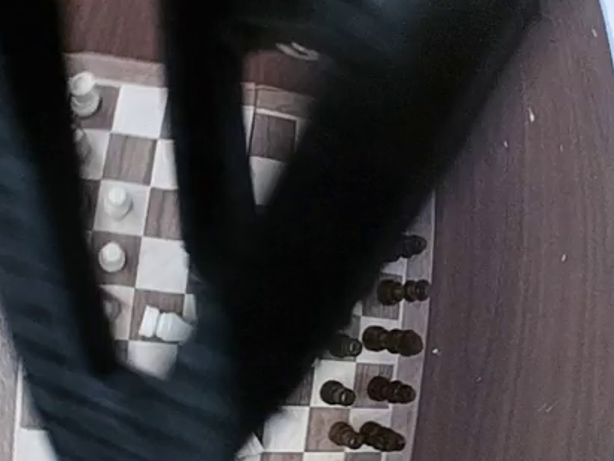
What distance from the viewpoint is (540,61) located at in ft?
1.587

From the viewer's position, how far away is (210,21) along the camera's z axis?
8.0 cm

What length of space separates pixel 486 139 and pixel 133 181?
30.5cm

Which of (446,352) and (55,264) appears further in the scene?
(446,352)

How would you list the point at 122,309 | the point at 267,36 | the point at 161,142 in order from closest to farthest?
the point at 267,36
the point at 122,309
the point at 161,142

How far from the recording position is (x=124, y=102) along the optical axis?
0.961 feet

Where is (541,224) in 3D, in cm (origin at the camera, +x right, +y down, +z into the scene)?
(22.2, -0.8, 44.5)

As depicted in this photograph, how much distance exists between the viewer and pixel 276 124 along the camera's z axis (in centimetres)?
32.8

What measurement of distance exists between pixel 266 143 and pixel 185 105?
9.62 inches

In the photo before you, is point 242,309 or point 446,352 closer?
point 242,309

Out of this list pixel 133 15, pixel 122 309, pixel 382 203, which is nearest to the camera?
pixel 382 203

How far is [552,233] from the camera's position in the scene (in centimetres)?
44.9

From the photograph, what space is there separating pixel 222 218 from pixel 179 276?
21.9cm

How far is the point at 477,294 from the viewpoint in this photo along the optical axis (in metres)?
0.403

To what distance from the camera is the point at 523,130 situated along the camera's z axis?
454mm

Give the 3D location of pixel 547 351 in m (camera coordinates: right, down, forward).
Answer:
(0.227, 0.107, 0.428)

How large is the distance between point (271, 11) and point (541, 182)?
0.441m

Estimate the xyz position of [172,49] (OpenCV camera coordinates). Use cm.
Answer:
(-2.3, -3.2, 8.2)

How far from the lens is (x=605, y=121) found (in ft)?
1.697

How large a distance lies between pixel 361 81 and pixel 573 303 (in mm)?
501

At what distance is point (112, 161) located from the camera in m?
0.285

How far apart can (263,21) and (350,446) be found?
0.271 metres

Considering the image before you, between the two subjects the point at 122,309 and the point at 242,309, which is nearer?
the point at 242,309
